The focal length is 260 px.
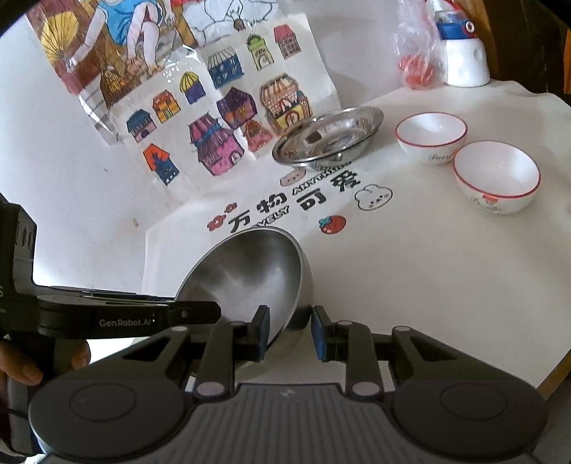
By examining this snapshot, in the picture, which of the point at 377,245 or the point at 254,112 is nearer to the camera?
the point at 377,245

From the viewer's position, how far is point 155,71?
12.57 inches

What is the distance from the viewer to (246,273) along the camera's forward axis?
20.8cm

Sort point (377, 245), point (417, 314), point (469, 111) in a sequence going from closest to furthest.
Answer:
point (417, 314)
point (377, 245)
point (469, 111)

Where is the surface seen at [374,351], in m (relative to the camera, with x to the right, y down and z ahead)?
(0.026, 0.032, 0.074)

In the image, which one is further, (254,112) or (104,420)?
(254,112)

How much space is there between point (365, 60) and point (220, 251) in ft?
1.526

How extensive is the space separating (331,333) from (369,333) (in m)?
0.018

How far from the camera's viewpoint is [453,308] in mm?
159

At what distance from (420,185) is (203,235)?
29.2 centimetres

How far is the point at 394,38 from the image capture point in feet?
1.188

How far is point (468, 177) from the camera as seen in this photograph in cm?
20.8

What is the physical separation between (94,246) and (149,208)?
167 mm

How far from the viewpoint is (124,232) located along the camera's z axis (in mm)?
468

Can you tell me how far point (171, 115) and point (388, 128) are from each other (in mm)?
355

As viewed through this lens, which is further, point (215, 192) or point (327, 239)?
point (215, 192)

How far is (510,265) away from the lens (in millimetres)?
152

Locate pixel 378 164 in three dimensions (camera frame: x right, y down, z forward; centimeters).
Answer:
(11.2, -10.5, 30.7)

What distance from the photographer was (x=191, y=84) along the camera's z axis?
1.162 ft

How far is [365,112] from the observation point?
34.9 centimetres

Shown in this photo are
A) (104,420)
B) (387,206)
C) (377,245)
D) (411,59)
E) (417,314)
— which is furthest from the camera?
(411,59)

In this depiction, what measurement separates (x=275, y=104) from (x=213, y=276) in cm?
35.1

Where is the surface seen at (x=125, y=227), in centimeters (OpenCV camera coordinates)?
(-33.2, -4.1, 46.3)
